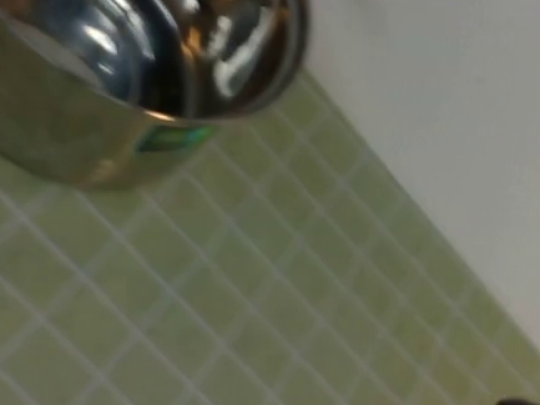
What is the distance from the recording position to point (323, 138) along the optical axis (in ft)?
2.069

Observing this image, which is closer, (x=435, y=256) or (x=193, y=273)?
(x=193, y=273)

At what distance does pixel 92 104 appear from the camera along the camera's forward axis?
15.00 inches

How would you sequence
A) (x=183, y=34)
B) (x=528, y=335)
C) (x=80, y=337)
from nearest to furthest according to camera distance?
(x=80, y=337) < (x=183, y=34) < (x=528, y=335)

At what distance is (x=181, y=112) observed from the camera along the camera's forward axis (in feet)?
1.786

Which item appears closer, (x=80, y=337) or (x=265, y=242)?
(x=80, y=337)

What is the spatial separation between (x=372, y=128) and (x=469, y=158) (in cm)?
8.5

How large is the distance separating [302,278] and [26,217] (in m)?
0.210

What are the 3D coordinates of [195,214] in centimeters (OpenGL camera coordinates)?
(-5.2, -0.9, -52.9)

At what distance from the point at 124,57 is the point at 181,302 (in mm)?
178

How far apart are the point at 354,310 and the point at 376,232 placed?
7.7 cm

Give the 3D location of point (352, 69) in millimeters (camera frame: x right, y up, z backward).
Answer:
(67, 108, -629)

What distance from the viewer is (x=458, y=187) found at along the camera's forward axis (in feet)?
2.103

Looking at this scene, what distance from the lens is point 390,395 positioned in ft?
1.888

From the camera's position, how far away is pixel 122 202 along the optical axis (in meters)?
0.497

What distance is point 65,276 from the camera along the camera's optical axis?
1.498 ft

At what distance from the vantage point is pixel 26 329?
43.1cm

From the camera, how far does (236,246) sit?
0.540 m

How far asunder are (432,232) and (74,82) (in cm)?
39.3

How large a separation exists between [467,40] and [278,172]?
166 mm

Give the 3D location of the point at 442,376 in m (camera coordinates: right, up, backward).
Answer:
(0.140, -0.142, -0.615)

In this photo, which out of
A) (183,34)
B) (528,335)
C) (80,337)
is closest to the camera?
(80,337)

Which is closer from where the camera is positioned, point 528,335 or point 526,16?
point 526,16
